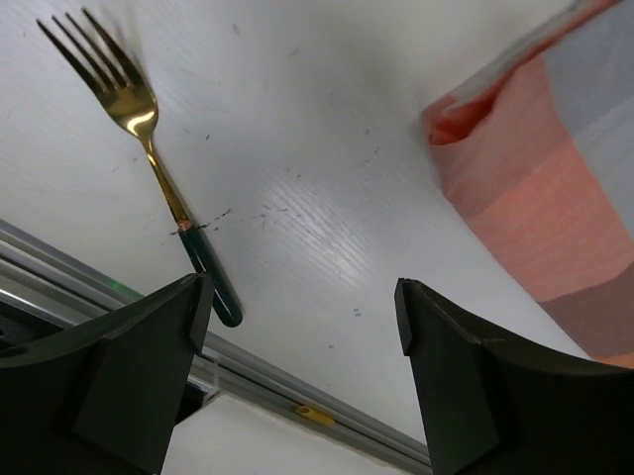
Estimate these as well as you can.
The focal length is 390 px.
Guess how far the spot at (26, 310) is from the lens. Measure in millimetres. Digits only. 244
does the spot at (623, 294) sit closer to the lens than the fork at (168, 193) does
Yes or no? no
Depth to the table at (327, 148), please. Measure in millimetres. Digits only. 200
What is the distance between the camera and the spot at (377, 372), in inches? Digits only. 13
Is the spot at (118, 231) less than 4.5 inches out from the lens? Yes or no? no
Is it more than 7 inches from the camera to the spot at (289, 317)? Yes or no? yes
